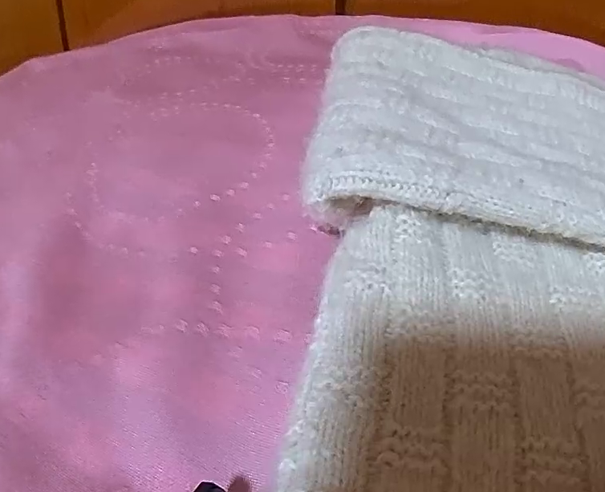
The sleeve located at (556, 171): how much farther than the white knitted sweater located at (515, 460)? Use a full sentence.
The camera's distance to the sleeve located at (556, 171) is greater than its distance to the white knitted sweater located at (515, 460) by 0.066 m.
The spot at (410, 102): how much farther than the spot at (79, 407)? Use a full sentence.
The camera's distance to the spot at (410, 102) is greater than its distance to the spot at (79, 407) by 0.064 m.
The spot at (477, 294): how much farther than the spot at (109, 479)? Use a full sentence.
The camera's distance to the spot at (477, 294) is greater than its distance to the spot at (109, 479) by 0.024 m.
How far into the scene is the spot at (436, 321), counting from the camera? Use a full sentence.
The spot at (436, 321) appears at a camera distance of 0.125 m.
How far into the scene is the spot at (88, 386), counting from the camera? Tell me briefly.
The depth of the spot at (88, 386) is 0.125 m.
Tell me if the spot at (62, 454) is beyond 0.2 m from the camera. (yes/no)
No
